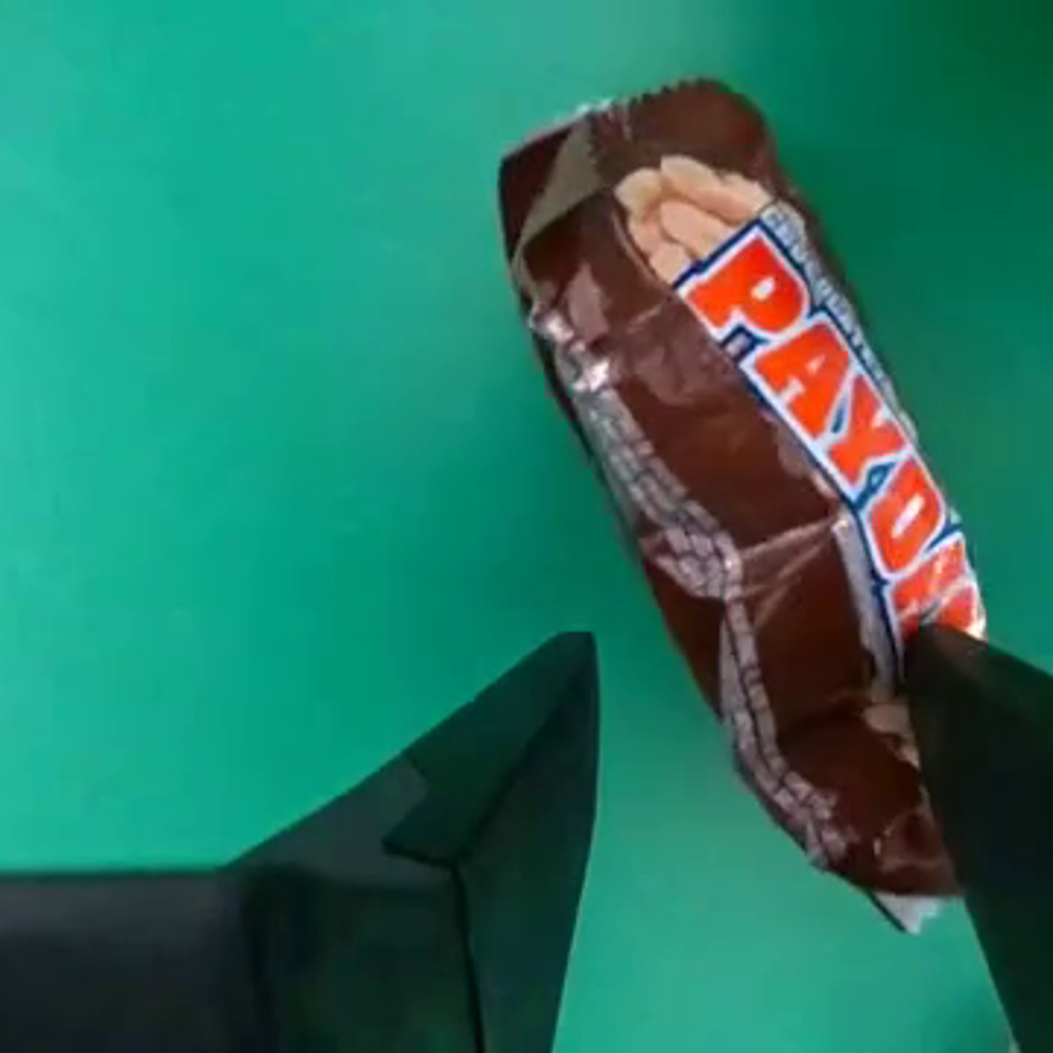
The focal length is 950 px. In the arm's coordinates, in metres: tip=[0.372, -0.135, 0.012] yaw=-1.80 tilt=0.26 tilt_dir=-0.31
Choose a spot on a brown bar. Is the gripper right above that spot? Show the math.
Brown bar: at (747, 469)
Going straight down, the gripper lands at: (751, 684)
Error right in the picture ~ -0.003 m
Error up in the picture ~ 0.026 m
Picture right, in the arm's axes = (cos(yaw), sin(yaw)) = (cos(-1.80), sin(-1.80)) = (-0.227, -0.974)
Picture up, in the arm's axes = (-sin(yaw), cos(yaw)) = (0.974, -0.227)
Move = error right * picture right + error up * picture up = -0.003 * (-0.227, -0.974) + 0.026 * (0.974, -0.227) = (0.026, -0.003) m
Target = tip + move = (0.372, -0.135) + (0.026, -0.003) = (0.398, -0.138) m
Length of the move = sqrt(0.026**2 + (-0.003)**2) = 0.026 m
Lined up (within 0.02 m)? 0.026 >= 0.02, so no
